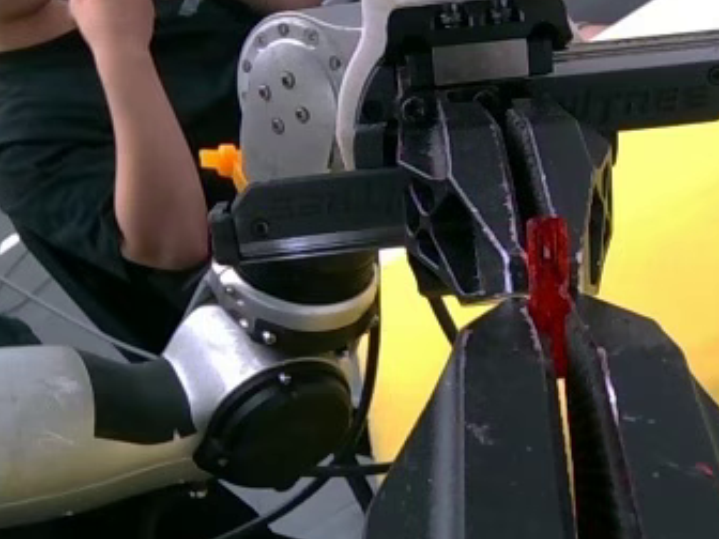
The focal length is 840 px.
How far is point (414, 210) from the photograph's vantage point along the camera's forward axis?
0.155m

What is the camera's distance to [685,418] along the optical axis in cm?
6.7

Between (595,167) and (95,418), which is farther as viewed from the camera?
(95,418)

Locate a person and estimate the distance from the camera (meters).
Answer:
(26, 65), 0.982 meters

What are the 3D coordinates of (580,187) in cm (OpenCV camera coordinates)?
(3.6, -1.3, 13.1)

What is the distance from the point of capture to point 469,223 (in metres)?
0.141

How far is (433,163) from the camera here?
0.147m

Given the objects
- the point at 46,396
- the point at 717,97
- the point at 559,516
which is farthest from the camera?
the point at 46,396

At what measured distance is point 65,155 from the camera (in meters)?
0.961

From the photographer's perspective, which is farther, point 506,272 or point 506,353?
point 506,272

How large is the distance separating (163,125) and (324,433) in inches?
24.22

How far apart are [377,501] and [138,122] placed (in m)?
0.876

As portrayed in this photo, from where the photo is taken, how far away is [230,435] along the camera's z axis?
1.117 feet

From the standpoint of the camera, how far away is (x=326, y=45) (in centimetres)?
26.8

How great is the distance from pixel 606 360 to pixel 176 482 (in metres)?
0.309

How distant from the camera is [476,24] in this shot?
17.0cm

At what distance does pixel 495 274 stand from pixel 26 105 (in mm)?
947

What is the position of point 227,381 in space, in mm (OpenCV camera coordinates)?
(-50, 44, 340)
